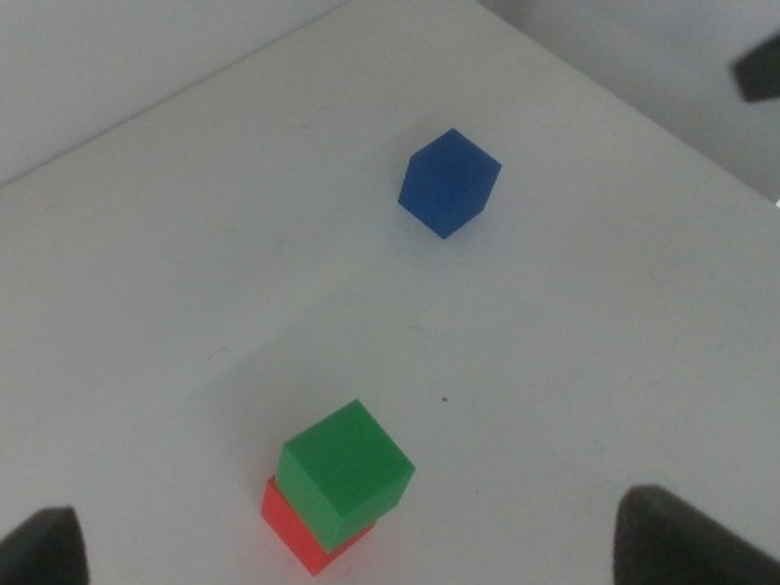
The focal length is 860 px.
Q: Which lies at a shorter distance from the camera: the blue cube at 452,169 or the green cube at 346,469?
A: Going with the green cube.
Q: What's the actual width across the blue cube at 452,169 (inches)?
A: It's about 2.8 inches across.
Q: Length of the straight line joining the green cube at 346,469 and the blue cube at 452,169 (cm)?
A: I get 30.6 centimetres.
